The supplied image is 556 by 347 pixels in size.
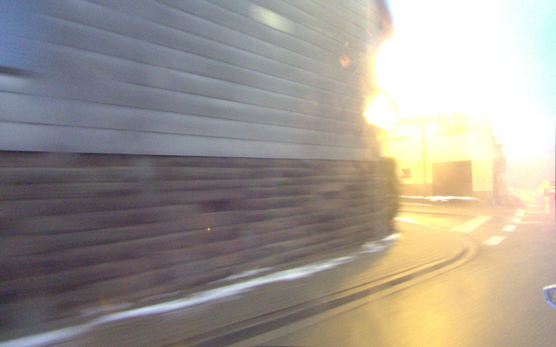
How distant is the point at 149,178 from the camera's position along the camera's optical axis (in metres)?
3.56

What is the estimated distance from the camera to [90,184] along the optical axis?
3.14 metres

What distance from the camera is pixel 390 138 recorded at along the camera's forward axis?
22341 millimetres

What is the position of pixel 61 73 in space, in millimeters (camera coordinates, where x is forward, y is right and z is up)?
(2975, -2279, 1031)

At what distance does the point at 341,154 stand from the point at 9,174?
514cm

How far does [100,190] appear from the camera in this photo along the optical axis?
125 inches

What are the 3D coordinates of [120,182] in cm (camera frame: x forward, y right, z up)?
(334, -188, -8)

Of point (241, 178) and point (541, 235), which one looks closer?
point (241, 178)

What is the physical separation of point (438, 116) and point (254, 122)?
802 inches

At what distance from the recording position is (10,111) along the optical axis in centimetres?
272

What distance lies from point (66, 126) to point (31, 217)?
94cm

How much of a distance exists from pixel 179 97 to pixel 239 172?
4.35ft

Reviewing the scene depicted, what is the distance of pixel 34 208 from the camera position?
2.81m

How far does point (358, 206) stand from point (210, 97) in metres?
3.99

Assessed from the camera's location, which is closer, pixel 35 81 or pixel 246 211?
pixel 35 81

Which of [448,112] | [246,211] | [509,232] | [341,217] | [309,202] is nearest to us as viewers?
[246,211]

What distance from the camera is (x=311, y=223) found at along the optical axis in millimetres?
5416

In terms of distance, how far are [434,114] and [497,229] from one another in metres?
14.1

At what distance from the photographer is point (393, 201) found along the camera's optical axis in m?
7.54

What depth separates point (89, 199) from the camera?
3.13 metres

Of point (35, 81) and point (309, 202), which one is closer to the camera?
point (35, 81)

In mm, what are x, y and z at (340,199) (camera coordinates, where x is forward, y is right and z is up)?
(6045, 1270, -491)

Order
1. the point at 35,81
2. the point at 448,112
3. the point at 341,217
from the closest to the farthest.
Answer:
the point at 35,81
the point at 341,217
the point at 448,112
